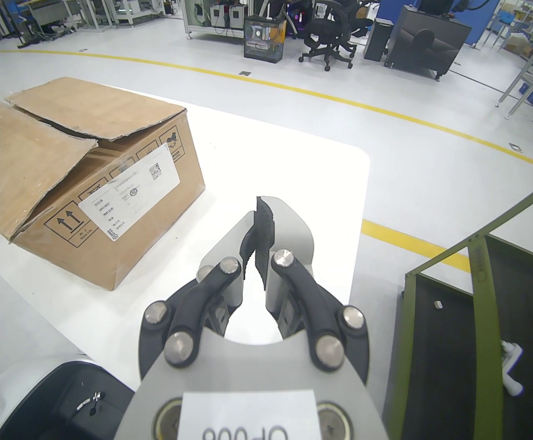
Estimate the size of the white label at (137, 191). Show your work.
Real span: about 12.9 cm
Opposite edges: (94, 223), (174, 164)
Apparent span = sqrt((174 - 94)^2 + (223 - 164)^2) = 99 px
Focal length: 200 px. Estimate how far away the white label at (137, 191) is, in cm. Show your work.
Distance = focal length * real span / apparent span = 200 * 12.9 / 99 = 26.1 cm
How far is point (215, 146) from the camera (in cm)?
49.3
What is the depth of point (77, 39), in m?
3.066
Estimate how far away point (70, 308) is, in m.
0.277
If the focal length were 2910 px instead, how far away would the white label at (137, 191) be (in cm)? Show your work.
Distance = focal length * real span / apparent span = 2910 * 12.9 / 99 = 379.2 cm
